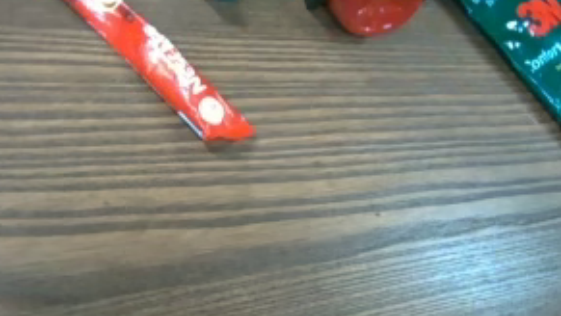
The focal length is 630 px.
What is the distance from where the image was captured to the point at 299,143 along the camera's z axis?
1.195 ft

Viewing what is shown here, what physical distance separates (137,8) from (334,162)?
14.3 cm

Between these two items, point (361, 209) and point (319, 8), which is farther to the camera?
point (319, 8)

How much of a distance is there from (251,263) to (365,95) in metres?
0.14

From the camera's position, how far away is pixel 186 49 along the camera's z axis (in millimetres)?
365

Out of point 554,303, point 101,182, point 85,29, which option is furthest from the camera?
point 554,303

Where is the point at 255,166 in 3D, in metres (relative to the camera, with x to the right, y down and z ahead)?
(-0.013, 0.005, 0.347)

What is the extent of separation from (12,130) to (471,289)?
26.4 centimetres

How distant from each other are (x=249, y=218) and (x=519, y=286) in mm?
175

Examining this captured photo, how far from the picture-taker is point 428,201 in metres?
0.38

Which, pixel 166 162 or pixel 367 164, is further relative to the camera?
pixel 367 164

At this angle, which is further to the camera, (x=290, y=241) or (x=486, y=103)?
(x=486, y=103)

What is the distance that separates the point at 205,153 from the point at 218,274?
0.07 metres

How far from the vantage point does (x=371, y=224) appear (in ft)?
1.17

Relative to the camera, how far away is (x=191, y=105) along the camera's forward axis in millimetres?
333

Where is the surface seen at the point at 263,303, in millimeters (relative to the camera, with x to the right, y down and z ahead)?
(-9, 74, 314)

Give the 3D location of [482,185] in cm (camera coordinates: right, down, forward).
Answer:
(13.1, 1.8, 39.9)

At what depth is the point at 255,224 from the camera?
0.33 m

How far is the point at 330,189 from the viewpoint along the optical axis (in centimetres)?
35.8

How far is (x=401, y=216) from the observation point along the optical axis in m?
0.37

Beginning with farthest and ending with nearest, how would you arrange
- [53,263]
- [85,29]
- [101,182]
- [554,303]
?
1. [554,303]
2. [85,29]
3. [101,182]
4. [53,263]

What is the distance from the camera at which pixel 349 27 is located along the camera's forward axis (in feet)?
1.30

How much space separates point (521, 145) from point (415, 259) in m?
0.13
